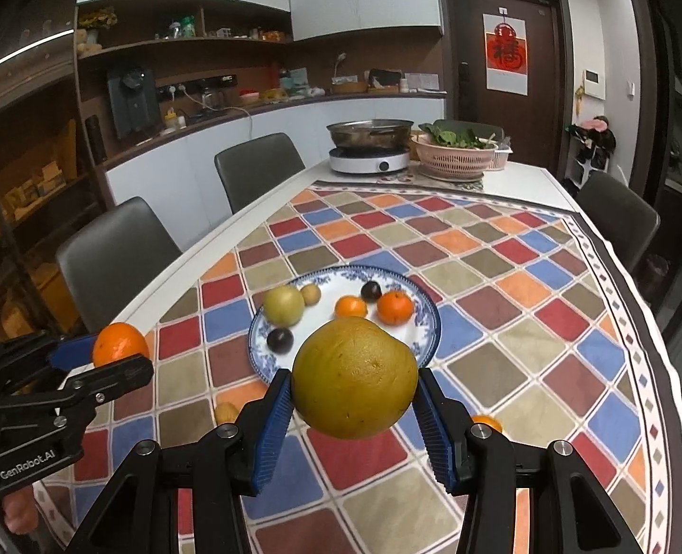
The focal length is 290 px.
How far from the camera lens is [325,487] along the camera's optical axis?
7.46 inches

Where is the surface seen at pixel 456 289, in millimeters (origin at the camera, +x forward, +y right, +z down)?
(369, 154, 15)

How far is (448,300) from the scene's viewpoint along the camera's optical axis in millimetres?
354

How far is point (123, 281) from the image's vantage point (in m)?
0.692

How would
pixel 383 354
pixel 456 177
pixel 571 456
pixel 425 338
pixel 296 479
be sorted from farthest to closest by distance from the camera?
pixel 456 177, pixel 425 338, pixel 296 479, pixel 383 354, pixel 571 456

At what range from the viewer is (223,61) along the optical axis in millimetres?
1411

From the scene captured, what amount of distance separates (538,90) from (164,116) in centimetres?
249.8

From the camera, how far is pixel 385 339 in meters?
0.103

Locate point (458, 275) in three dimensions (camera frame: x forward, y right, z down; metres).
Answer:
(0.394, 0.167, -0.003)

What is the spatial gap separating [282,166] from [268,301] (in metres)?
0.827

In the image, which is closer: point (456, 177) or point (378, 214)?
point (378, 214)

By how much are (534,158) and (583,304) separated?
2.170 m

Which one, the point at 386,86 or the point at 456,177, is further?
the point at 386,86

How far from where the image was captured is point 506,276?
38.0 centimetres

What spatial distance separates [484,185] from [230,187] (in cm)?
76.1

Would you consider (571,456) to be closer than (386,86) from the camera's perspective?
Yes

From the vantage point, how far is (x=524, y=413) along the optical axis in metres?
0.213

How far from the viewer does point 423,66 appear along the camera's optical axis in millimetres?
1638

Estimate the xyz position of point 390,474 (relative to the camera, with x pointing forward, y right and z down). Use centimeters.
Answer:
(19.4, 3.9, 15.7)

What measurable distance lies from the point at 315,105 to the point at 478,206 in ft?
5.525

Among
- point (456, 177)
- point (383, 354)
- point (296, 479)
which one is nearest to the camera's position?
point (383, 354)

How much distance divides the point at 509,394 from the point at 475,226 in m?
0.362

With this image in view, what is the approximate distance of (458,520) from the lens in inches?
5.92
